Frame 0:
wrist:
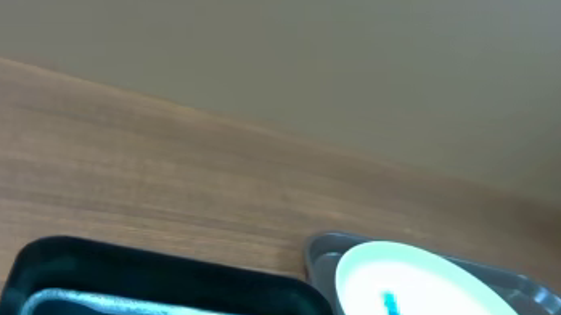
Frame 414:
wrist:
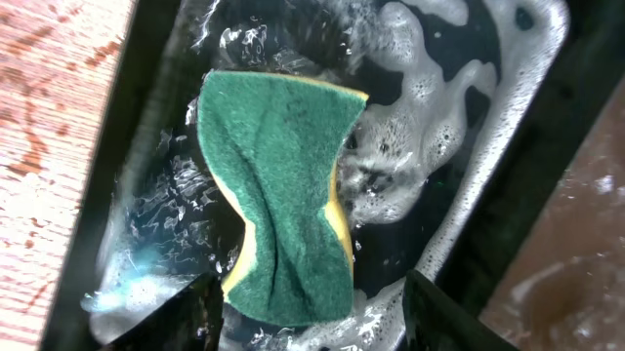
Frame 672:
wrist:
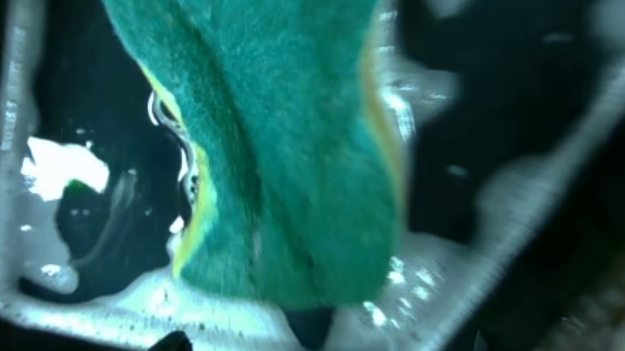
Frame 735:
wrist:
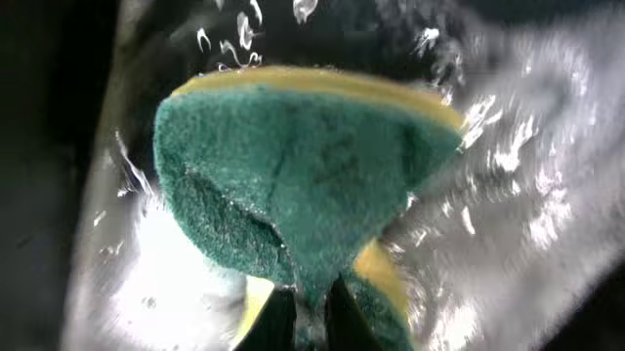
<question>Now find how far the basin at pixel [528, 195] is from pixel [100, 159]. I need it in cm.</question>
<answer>In the real scene, pixel [100, 159] and the basin at pixel [528, 195] are separated by 13.5 centimeters, point to point.</answer>
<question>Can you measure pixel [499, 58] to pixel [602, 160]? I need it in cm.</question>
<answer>As the crow flies, pixel [499, 58] to pixel [602, 160] is 5.1 centimeters.</answer>
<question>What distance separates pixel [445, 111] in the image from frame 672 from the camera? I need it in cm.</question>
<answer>The distance from the camera to pixel [445, 111] in the image from frame 672 is 14.4 centimeters.</answer>
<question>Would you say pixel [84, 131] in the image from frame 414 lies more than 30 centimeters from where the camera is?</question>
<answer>Nope</answer>
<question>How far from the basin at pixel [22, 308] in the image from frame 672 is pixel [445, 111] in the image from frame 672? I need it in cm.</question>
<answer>The distance from pixel [445, 111] in the image from frame 672 to the basin at pixel [22, 308] in the image from frame 672 is 16.5 centimeters.</answer>
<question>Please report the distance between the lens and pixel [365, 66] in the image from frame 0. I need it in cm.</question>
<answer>Pixel [365, 66] in the image from frame 0 lies at roughly 63.7 centimeters from the camera.</answer>
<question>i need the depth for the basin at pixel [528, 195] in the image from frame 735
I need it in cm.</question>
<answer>By my estimate, the basin at pixel [528, 195] in the image from frame 735 is 10.3 centimeters from the camera.</answer>
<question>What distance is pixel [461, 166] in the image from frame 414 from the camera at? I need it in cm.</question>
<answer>The distance between the camera and pixel [461, 166] in the image from frame 414 comes out to 17.2 centimeters.</answer>
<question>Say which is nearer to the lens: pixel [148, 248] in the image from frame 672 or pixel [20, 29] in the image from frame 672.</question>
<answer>Looking at pixel [148, 248] in the image from frame 672 and pixel [20, 29] in the image from frame 672, the camera sits closer to pixel [20, 29] in the image from frame 672.</answer>
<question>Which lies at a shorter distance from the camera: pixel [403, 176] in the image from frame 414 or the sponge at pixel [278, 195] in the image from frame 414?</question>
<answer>Pixel [403, 176] in the image from frame 414 and the sponge at pixel [278, 195] in the image from frame 414 differ in depth, and the closer of them is the sponge at pixel [278, 195] in the image from frame 414.</answer>
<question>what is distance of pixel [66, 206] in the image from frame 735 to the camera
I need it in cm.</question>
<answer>The camera is separated from pixel [66, 206] in the image from frame 735 by 10.1 centimeters.</answer>
